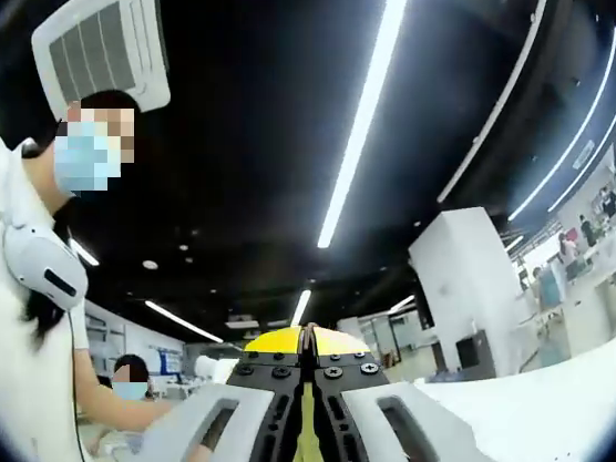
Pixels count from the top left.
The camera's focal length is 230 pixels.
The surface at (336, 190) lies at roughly 84.1 inches from the camera.
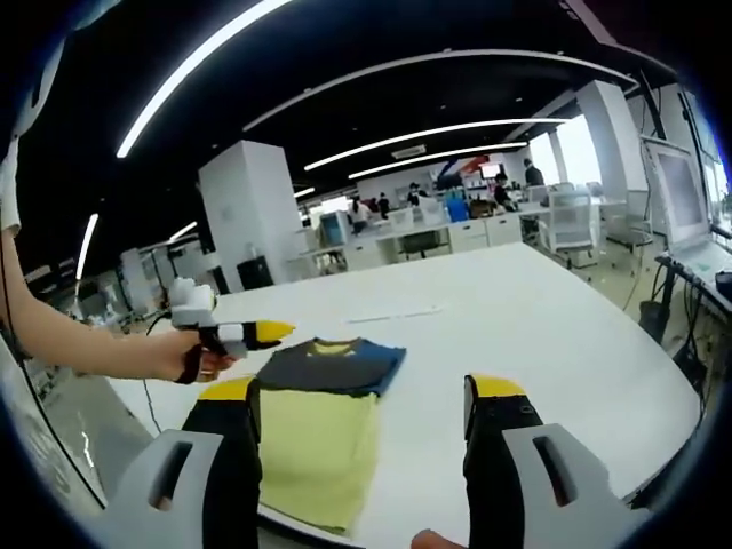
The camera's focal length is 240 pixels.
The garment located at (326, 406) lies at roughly 14.8 inches from the camera.
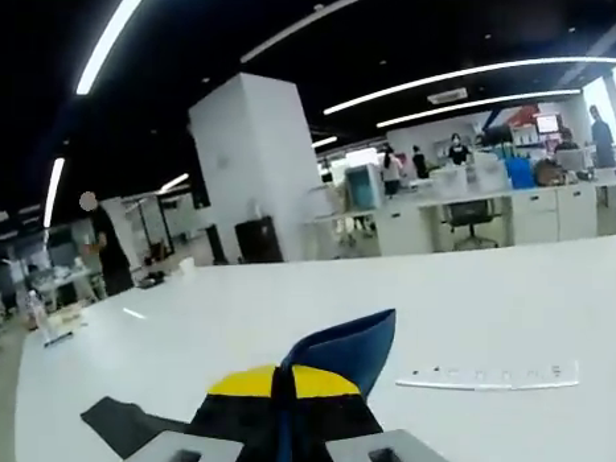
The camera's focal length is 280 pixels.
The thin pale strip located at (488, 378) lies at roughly 11.5 inches from the camera.
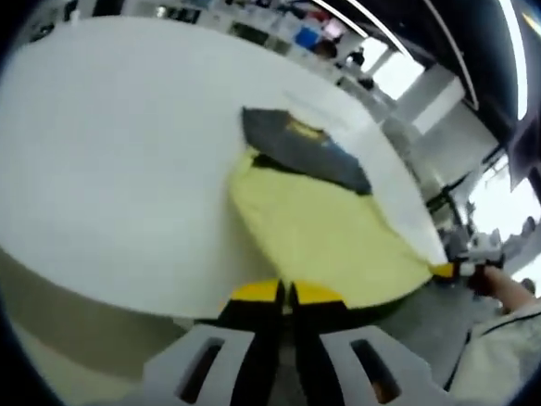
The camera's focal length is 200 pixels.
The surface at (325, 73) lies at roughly 83.1 inches from the camera.
